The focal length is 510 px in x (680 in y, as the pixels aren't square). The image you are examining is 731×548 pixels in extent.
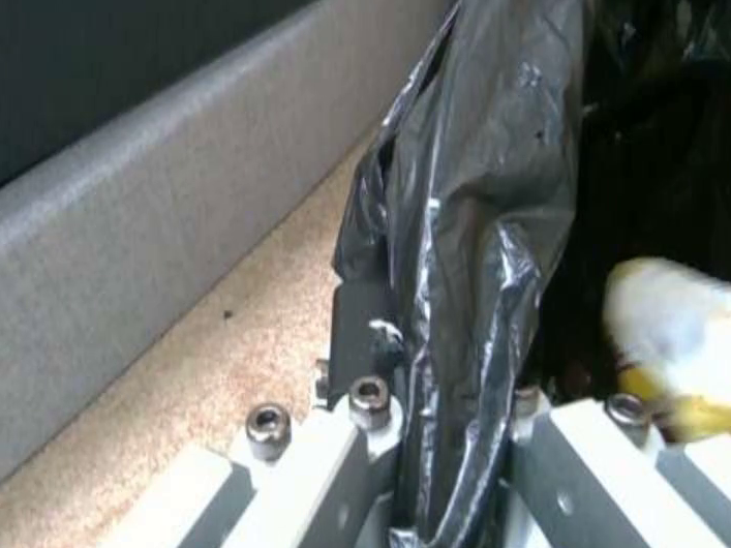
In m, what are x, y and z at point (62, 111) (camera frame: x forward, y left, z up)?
(0.348, 0.219, 0.088)

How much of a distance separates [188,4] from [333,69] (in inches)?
7.04

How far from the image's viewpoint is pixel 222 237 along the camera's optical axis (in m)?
0.51

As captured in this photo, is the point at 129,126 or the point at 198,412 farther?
the point at 198,412

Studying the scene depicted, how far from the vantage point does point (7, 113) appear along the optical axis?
0.32 meters

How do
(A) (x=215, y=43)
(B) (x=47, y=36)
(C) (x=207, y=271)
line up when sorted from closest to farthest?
(B) (x=47, y=36) < (A) (x=215, y=43) < (C) (x=207, y=271)

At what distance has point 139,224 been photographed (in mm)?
420

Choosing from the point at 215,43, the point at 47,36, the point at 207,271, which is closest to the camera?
the point at 47,36

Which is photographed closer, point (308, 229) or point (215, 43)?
point (215, 43)

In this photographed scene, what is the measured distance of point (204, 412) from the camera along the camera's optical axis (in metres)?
0.46

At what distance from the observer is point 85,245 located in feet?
1.28

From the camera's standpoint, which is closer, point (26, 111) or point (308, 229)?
point (26, 111)

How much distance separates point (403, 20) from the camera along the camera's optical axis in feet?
1.93

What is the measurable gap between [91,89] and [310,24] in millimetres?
205

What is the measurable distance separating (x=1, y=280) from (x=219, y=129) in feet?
0.63

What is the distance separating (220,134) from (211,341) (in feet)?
0.52

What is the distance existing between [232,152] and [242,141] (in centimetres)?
1.3

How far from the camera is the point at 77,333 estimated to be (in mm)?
421

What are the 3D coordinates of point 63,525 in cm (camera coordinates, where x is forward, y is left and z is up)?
(41.4, 25.6, -16.0)

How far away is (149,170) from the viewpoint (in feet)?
1.33

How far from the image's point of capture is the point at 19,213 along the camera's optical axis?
343 mm

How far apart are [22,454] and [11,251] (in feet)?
0.55

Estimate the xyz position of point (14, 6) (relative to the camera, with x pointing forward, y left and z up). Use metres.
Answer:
(0.301, 0.222, 0.127)
